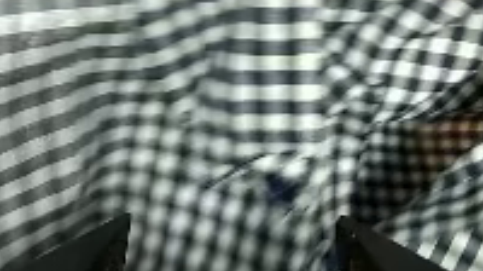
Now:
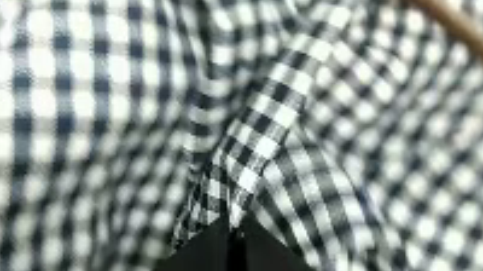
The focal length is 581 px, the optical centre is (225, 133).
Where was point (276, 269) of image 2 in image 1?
on the gripper
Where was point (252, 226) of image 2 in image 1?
on the gripper
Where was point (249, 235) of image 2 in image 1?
on the gripper
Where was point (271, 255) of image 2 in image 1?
on the gripper
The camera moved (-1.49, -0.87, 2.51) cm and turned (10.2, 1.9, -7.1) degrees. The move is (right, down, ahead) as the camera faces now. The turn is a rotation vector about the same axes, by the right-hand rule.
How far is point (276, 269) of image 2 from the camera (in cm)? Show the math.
Same point in image 1: it moves with the camera, so can't triangulate
Depth by eye ≈ 12.8 cm
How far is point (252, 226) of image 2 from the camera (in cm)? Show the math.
Same point in image 1: it moves with the camera, so can't triangulate
Depth by eye ≈ 15.4 cm
